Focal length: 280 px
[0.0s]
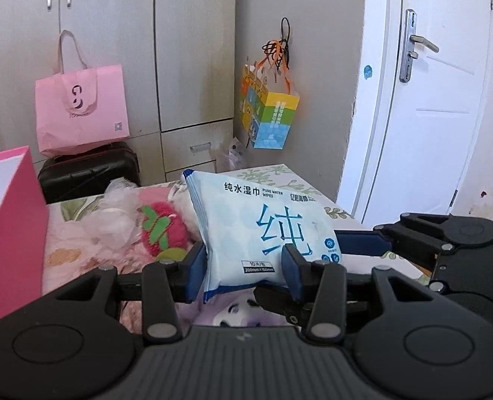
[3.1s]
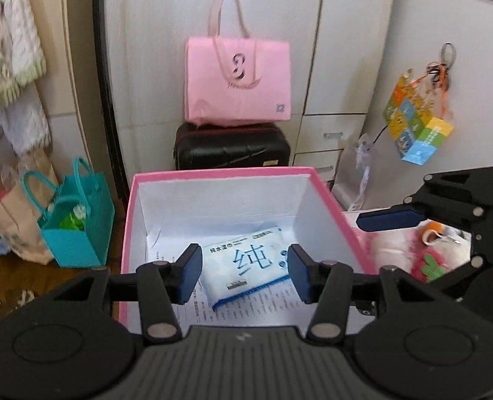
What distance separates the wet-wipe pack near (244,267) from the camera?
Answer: 32 cm
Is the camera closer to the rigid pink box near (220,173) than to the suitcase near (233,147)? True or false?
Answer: true
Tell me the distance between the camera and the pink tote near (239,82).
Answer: 77 cm
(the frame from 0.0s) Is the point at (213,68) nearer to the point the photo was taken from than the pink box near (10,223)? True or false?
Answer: false
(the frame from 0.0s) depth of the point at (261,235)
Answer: 17 cm
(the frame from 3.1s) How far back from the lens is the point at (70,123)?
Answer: 89 cm
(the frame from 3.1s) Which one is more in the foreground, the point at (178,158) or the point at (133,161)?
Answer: the point at (178,158)
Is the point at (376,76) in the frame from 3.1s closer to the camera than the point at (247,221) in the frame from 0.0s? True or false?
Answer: false
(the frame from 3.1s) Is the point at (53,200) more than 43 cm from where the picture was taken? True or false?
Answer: true
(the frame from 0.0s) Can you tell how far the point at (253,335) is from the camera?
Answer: 6 cm
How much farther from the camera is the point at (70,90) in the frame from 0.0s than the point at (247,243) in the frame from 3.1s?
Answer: 37 cm
